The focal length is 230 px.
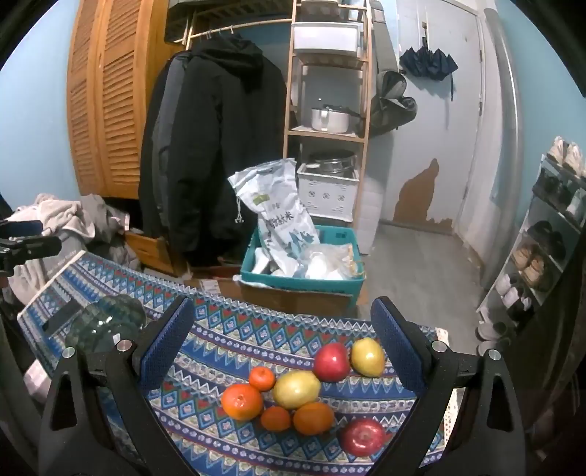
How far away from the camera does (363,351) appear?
341 millimetres

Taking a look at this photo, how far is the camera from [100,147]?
744mm

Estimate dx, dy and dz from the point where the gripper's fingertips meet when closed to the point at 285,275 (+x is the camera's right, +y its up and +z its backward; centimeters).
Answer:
(0.5, -7.3, -51.4)

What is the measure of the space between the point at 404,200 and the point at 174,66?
1.613m

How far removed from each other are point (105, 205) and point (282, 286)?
3.062ft

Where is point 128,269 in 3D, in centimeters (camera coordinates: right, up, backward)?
(-44.8, -9.5, -54.0)

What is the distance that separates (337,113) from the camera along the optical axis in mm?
699

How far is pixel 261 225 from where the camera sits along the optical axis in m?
0.653

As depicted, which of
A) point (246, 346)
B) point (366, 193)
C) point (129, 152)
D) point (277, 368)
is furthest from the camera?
point (366, 193)

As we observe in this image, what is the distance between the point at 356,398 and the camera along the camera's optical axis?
1.023 feet

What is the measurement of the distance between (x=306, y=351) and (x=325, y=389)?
0.291 ft

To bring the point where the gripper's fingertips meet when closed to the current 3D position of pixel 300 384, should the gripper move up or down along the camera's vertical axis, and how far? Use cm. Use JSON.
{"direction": "down", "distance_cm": 19.1}

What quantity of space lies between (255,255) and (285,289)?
0.176m

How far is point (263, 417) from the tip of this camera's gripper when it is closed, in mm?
271

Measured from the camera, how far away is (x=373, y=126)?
734mm

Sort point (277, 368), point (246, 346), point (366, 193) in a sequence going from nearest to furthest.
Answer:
point (277, 368) < point (246, 346) < point (366, 193)

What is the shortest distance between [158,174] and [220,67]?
0.409m

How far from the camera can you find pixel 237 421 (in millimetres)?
274

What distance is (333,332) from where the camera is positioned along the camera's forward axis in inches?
16.53

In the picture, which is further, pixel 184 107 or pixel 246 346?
pixel 184 107

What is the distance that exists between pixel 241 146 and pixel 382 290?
905mm

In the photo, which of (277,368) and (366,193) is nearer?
(277,368)

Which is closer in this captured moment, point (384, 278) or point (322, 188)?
point (322, 188)

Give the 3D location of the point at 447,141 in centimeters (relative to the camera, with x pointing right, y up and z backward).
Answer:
(114.3, 66.9, -116.8)

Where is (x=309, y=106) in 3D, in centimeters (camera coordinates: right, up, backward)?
(11.8, 59.3, -90.5)

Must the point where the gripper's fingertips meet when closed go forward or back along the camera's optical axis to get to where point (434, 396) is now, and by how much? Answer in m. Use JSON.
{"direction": "back", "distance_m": 0.086}

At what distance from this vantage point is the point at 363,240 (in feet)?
4.021
